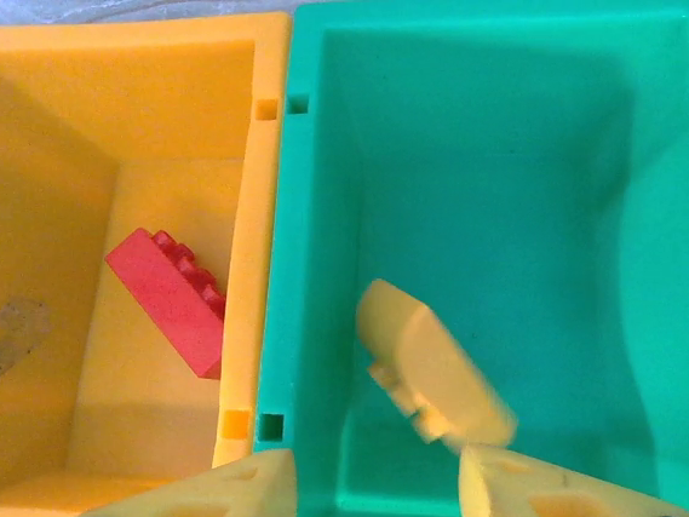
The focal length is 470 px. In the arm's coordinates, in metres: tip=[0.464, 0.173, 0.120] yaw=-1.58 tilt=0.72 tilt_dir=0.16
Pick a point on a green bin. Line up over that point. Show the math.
Green bin: at (590, 145)
Going straight down, the gripper lands at: (414, 443)
Error right in the image ≈ 0.074 m
Error up in the image ≈ 0.110 m
Image right, in the arm's axes = (cos(yaw), sin(yaw)) = (cos(-1.58), sin(-1.58)) = (-0.009, -1.000)
Image up, in the arm's axes = (-sin(yaw), cos(yaw)) = (1.000, -0.009)
Move = error right × image right + error up × image up = 0.074 × (-0.009, -1.000) + 0.110 × (1.000, -0.009) = (0.109, -0.075) m
New position = tip + move = (0.464, 0.173) + (0.109, -0.075) = (0.573, 0.098) m
Length of the move = √(0.109² + (-0.075)²) = 0.132 m
Lined up already (within 0.02 m)? 0.132 ≥ 0.02, so no
